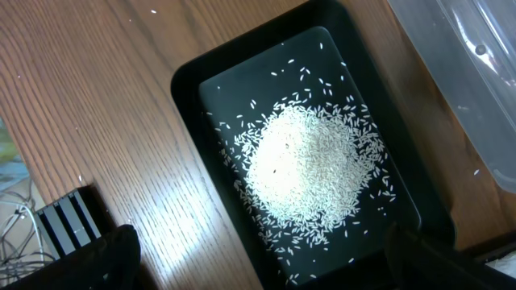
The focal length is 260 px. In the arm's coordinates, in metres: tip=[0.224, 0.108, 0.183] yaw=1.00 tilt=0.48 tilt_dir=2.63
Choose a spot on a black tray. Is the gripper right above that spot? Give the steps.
Black tray: at (208, 87)
Going straight down, the gripper lands at: (264, 180)
Error right in the image ~ -0.063 m
Error up in the image ~ 0.101 m
Image right, in the arm's axes = (cos(yaw), sin(yaw)) = (cos(1.00), sin(1.00)) = (0.540, 0.841)
Image up, in the arm's axes = (-sin(yaw), cos(yaw)) = (-0.841, 0.540)
Move = error right * image right + error up * image up = -0.063 * (0.540, 0.841) + 0.101 * (-0.841, 0.540) = (-0.119, 0.002) m
New position = tip + move = (0.224, 0.108) + (-0.119, 0.002) = (0.105, 0.110) m
Distance to move = sqrt((-0.119)**2 + 0.002**2) = 0.119 m
Lined up (within 0.02 m)? 0.119 >= 0.02, so no
